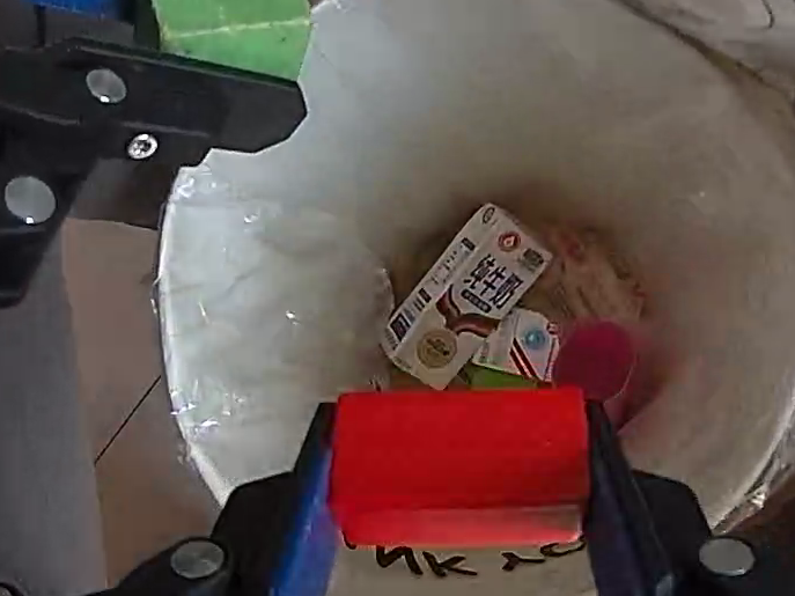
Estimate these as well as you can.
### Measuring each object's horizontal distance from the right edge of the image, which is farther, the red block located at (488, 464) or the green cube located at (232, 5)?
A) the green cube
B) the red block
A) the green cube

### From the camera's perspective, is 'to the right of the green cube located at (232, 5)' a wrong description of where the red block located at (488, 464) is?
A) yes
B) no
B) no

